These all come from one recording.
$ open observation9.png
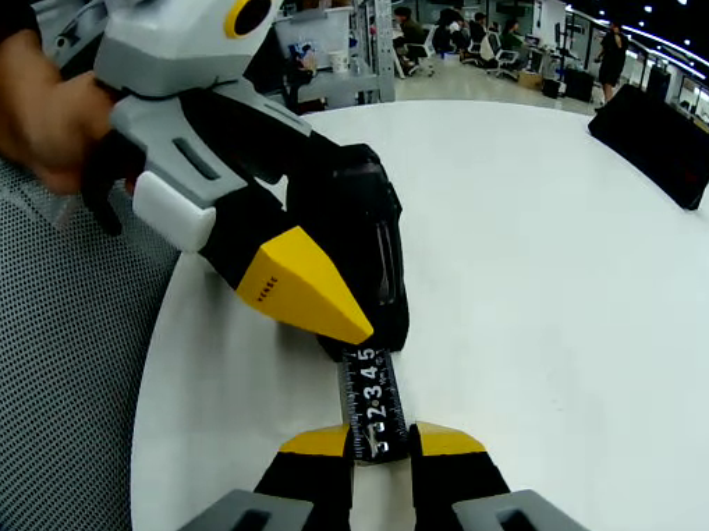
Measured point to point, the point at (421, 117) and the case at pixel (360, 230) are 34.2 cm apart.
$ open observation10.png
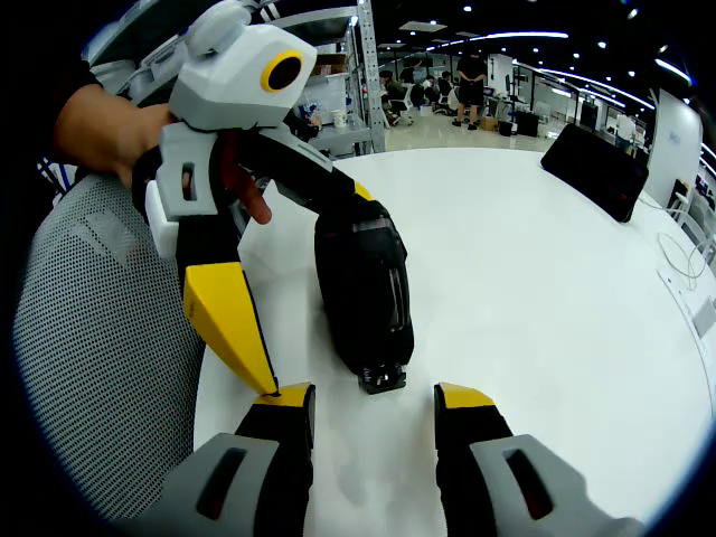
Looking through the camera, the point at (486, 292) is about 17.8 cm away.
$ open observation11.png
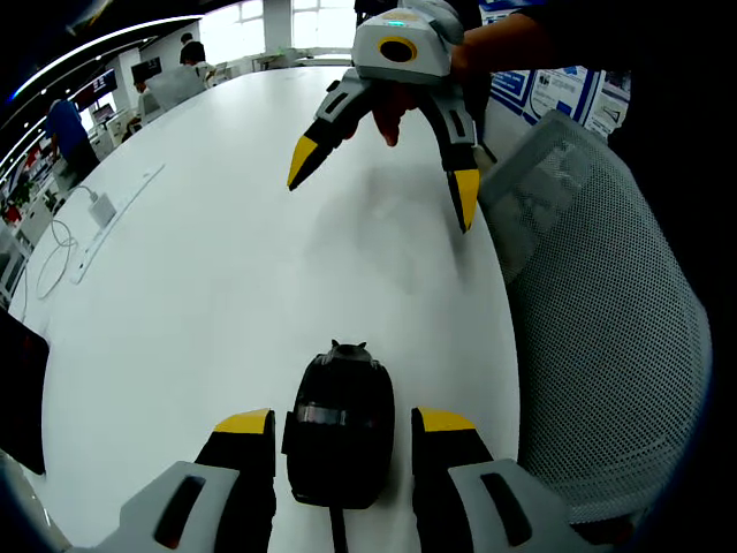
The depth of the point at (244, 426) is 8.0 cm.
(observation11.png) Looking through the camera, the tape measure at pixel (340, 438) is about 7.3 cm away.
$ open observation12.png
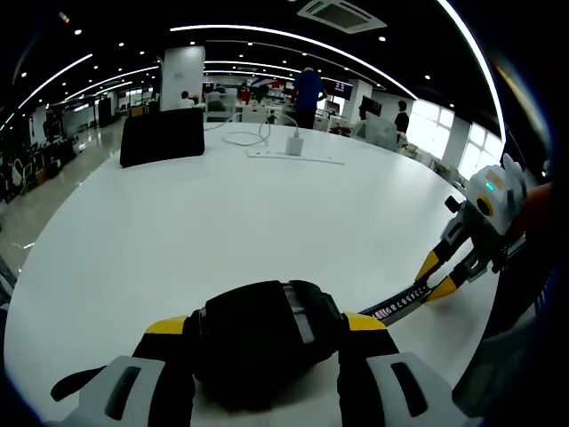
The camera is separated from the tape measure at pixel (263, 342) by 6.1 cm.
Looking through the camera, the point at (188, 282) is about 16.4 cm away.
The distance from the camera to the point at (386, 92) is 467.3 cm.
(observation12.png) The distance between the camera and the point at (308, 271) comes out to 19.7 cm.
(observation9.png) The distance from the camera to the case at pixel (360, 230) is 11.1 cm.
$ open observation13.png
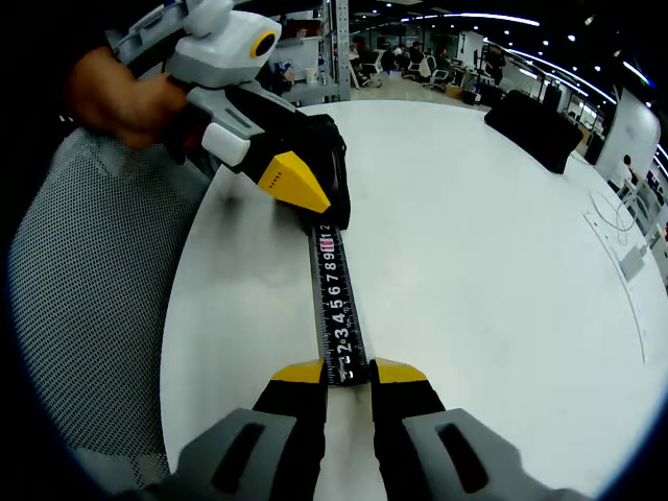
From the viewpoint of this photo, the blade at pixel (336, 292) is 14.1 cm away.
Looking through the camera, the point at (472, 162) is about 26.1 cm away.
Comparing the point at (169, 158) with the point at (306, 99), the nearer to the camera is the point at (169, 158).
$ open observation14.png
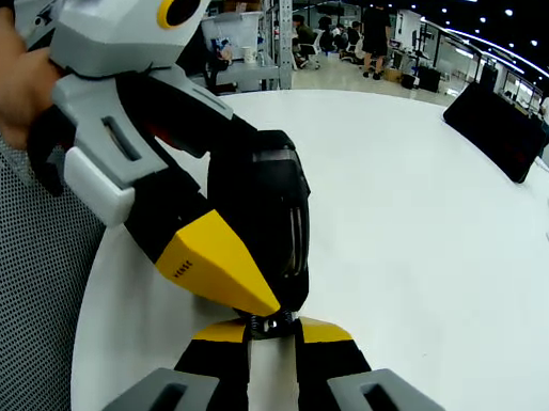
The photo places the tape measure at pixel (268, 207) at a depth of 8.8 cm.
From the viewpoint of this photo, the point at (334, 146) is 26.1 cm away.
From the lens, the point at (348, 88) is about 286.1 cm away.
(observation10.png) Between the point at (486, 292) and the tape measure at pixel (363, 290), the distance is 11.9 cm.
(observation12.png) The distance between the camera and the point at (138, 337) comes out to 10.7 cm.
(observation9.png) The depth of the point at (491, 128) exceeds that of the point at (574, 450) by 24.8 cm.
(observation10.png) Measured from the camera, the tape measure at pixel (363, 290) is 11.3 cm away.
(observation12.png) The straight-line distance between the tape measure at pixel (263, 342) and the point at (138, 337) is 13.0 cm.
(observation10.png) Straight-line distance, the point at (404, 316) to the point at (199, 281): 9.4 cm.
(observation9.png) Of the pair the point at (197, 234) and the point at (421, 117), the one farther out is the point at (421, 117).
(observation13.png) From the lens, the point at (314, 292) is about 15.2 cm away.
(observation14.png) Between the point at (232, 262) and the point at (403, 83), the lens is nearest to the point at (232, 262).
